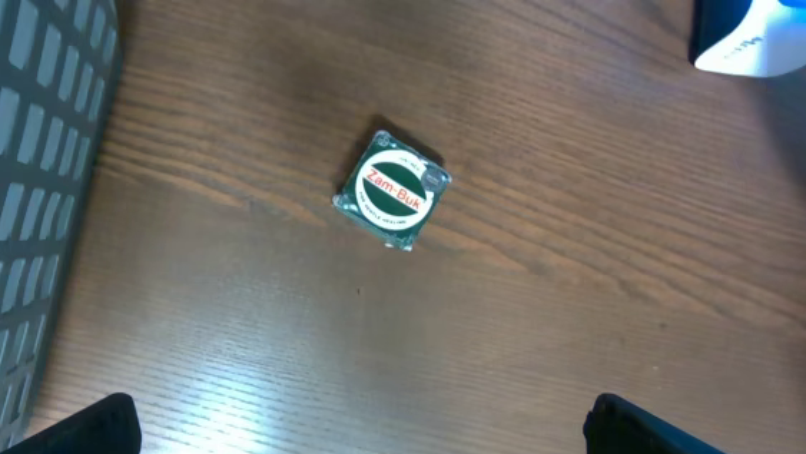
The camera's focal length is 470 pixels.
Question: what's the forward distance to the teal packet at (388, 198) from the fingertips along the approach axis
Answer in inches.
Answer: about 9.4 inches

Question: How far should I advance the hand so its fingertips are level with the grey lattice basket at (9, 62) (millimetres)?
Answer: about 122 millimetres

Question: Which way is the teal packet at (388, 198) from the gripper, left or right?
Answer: right

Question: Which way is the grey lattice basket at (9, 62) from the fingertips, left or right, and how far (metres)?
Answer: left: 0.135 metres

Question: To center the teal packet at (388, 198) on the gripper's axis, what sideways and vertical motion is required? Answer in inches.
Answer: right: 0.8 inches; down: 1.3 inches

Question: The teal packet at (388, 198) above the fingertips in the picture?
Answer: yes

